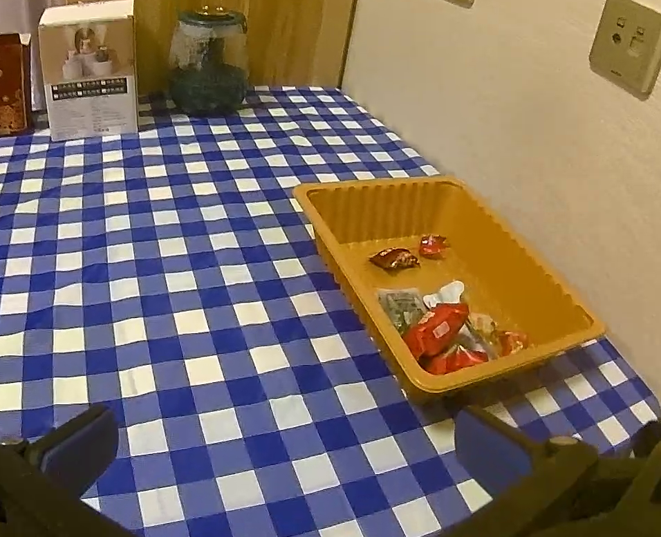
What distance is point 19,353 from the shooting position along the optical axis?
380mm

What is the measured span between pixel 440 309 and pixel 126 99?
543 millimetres

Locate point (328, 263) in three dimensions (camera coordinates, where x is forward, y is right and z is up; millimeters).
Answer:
(529, -2, 5)

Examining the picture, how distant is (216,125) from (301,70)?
254mm

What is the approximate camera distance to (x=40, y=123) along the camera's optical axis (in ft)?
2.338

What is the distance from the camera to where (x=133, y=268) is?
0.490 m

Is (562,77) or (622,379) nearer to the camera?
(622,379)

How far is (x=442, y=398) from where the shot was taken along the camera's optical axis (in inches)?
16.67

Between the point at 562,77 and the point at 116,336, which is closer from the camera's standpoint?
the point at 116,336

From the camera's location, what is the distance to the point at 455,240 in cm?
59.5

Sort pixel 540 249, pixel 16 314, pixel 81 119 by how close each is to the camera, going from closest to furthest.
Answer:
1. pixel 16 314
2. pixel 540 249
3. pixel 81 119

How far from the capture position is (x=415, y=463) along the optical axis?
369mm

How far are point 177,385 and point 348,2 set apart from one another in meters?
0.784

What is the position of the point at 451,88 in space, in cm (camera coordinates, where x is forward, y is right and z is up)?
(70.7, 17.9, 26.1)

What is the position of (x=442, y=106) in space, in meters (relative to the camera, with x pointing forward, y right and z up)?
(0.735, 0.170, 0.241)

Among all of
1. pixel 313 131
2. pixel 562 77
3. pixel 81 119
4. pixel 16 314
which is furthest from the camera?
pixel 313 131

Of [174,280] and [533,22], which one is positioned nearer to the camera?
[174,280]

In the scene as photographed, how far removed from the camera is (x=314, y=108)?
88.1 cm

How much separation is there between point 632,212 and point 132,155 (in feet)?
2.058

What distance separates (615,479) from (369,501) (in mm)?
287

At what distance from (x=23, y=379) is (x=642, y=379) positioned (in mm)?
601

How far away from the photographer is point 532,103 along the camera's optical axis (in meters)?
0.580

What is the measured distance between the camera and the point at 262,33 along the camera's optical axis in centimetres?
85.2
